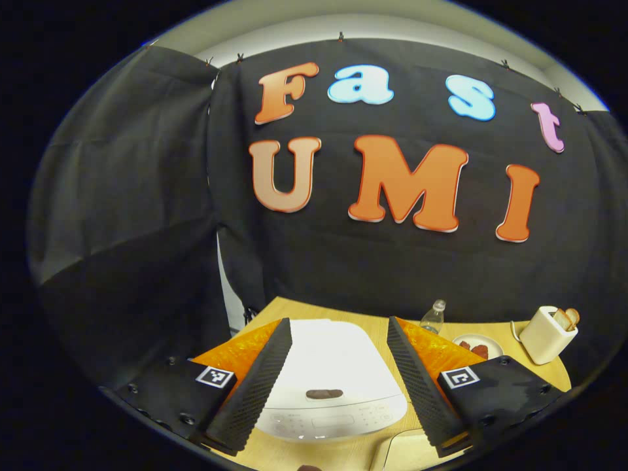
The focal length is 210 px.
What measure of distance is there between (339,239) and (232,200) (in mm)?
544

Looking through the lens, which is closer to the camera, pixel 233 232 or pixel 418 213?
pixel 418 213

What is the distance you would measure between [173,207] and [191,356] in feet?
2.747

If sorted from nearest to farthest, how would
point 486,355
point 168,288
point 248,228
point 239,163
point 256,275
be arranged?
point 486,355, point 168,288, point 239,163, point 248,228, point 256,275

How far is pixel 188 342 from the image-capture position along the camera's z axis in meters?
0.772

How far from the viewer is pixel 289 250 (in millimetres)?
844

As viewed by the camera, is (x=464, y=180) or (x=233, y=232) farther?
(x=233, y=232)

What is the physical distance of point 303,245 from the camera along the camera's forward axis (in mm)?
803

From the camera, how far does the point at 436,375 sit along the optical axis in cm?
6.2

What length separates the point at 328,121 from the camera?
24.66 inches

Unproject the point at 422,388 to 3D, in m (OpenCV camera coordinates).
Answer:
(0.046, 0.078, 0.060)

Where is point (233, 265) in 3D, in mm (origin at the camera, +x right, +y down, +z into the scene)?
(-414, 170, 1010)

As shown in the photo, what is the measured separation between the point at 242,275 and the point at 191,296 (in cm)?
30.3

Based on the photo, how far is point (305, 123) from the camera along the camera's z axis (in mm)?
658

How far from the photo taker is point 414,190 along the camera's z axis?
0.579m

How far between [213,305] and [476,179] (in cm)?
132.1

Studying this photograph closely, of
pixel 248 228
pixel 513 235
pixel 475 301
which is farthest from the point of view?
pixel 248 228

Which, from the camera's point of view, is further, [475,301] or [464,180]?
[475,301]

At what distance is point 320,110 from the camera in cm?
62.4

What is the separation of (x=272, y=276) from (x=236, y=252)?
0.750 ft

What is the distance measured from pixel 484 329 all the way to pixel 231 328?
137.6 cm

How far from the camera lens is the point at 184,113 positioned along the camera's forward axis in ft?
2.089

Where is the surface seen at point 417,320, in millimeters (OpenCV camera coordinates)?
(407, 391, 704)
